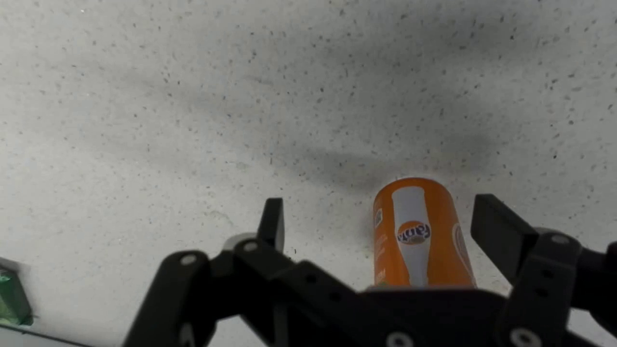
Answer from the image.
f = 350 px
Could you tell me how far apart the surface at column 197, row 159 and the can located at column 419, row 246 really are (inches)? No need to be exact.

~6 in

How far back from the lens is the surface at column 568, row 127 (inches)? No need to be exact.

Depth: 8 in.

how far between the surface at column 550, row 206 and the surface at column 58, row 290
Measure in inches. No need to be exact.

Estimated: 19 in.

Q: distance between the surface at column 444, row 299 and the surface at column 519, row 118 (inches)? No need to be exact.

approx 6 in

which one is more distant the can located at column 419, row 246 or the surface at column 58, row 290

That would be the surface at column 58, row 290.

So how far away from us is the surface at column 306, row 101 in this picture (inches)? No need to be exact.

About 8 in from the camera.

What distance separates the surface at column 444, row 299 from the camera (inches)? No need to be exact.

It's roughly 4 in from the lens.

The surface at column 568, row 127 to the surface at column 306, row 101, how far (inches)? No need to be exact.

I get 6 in.

